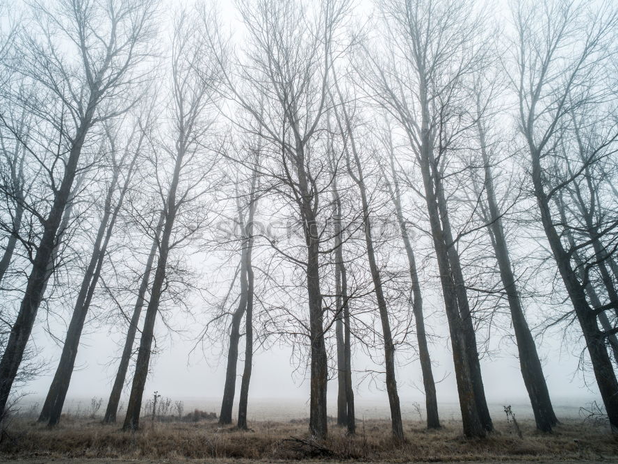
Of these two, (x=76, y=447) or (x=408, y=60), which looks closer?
(x=76, y=447)

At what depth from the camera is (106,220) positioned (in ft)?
46.6

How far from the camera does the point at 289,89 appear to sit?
688 centimetres

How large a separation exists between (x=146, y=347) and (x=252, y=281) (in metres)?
5.46

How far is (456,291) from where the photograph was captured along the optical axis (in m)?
8.16

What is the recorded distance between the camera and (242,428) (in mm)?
10512

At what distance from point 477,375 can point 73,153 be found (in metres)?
14.1

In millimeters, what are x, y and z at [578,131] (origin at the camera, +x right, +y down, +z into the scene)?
(9367, -3495, 11336)

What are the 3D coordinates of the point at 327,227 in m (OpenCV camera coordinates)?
(0.40, -0.09, 7.15)

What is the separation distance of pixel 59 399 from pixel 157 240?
771cm

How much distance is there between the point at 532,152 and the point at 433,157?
10.8ft

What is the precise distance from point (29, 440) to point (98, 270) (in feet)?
24.9

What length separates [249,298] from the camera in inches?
514

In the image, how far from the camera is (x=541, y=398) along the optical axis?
1054 cm

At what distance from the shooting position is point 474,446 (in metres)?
6.78

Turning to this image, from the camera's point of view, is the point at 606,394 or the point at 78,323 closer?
the point at 606,394

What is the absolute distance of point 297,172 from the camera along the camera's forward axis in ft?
23.4

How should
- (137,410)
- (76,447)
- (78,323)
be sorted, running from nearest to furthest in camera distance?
(76,447) < (137,410) < (78,323)

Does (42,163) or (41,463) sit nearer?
(41,463)

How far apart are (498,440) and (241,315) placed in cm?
969

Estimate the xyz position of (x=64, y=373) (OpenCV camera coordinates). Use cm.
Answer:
(-946, 544, 1182)

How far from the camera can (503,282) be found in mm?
11403

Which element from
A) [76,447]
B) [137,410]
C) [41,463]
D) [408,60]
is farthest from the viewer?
[408,60]
